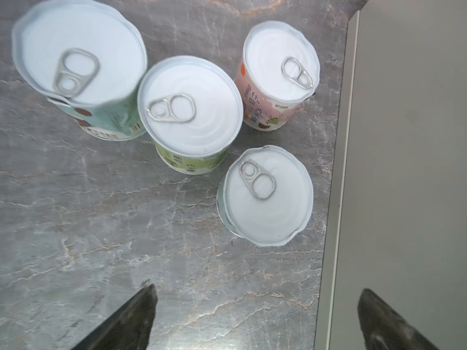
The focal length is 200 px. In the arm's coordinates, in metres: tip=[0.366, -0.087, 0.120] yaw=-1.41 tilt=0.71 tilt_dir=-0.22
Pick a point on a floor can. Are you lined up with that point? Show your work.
Floor can: at (264, 193)
Where the gripper would land, going straight down: (218, 257)
Gap right in the image ≈ 0.025 m
Gap up in the image ≈ 0.053 m
Image right, in the arm's axes = (cos(yaw), sin(yaw)) = (cos(-1.41), sin(-1.41)) = (0.160, -0.987)
Image up, in the arm's axes = (-sin(yaw), cos(yaw)) = (0.987, 0.160)
Move = gap right · image right + gap up · image up = 0.025 · (0.160, -0.987) + 0.053 · (0.987, 0.160) = (0.056, -0.016) m
New position = tip + move = (0.366, -0.087) + (0.056, -0.016) = (0.422, -0.103) m
Length of the move = √(0.056² + (-0.016)²) = 0.058 m
Lined up (within 0.02 m)? 0.058 ≥ 0.02, so no
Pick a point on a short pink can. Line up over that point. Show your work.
Short pink can: at (278, 72)
Where the gripper would land, going straight down: (218, 257)
Gap right in the image ≈ 0.039 m
Gap up in the image ≈ 0.154 m
Image right, in the arm's axes = (cos(yaw), sin(yaw)) = (cos(-1.41), sin(-1.41)) = (0.160, -0.987)
Image up, in the arm's axes = (-sin(yaw), cos(yaw)) = (0.987, 0.160)
Move = gap right · image right + gap up · image up = 0.039 · (0.160, -0.987) + 0.154 · (0.987, 0.160) = (0.158, -0.014) m
New position = tip + move = (0.366, -0.087) + (0.158, -0.014) = (0.524, -0.101) m
Length of the move = √(0.158² + (-0.014)²) = 0.159 m
Lined up to begin with (within 0.02 m)? 0.159 ≥ 0.02, so no
